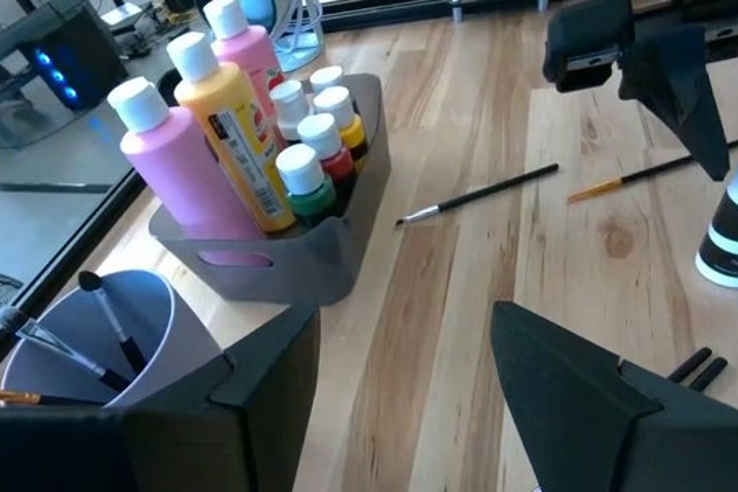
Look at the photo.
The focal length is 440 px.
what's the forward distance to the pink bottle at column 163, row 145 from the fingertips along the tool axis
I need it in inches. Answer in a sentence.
To be level with the pink bottle at column 163, row 145, the gripper must still advance 7 inches.

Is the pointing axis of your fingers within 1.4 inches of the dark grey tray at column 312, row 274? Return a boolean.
false

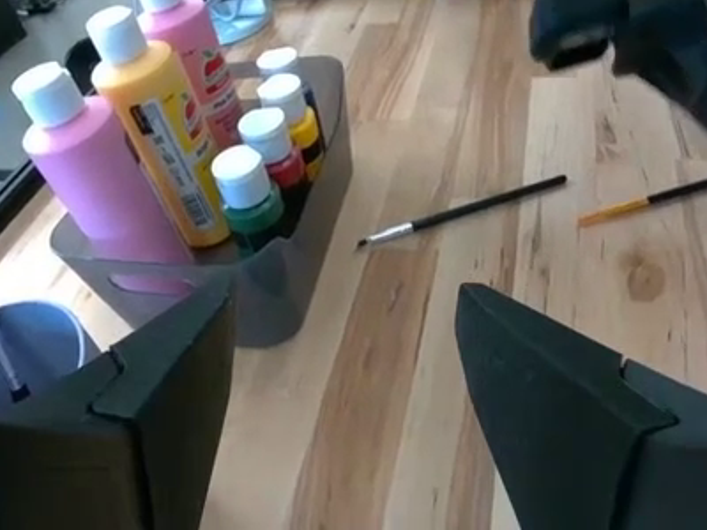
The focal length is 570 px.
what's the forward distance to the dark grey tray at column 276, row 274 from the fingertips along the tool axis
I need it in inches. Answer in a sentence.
To be level with the dark grey tray, the gripper must still advance 7 inches.

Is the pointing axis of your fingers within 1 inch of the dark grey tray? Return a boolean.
false

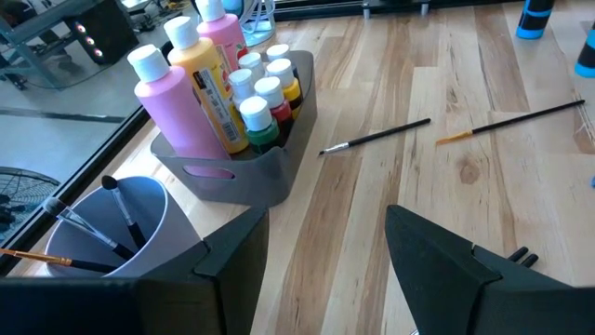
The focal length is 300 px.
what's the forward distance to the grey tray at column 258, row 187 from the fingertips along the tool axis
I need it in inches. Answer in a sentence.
To be level with the grey tray, the gripper must still advance 7 inches.

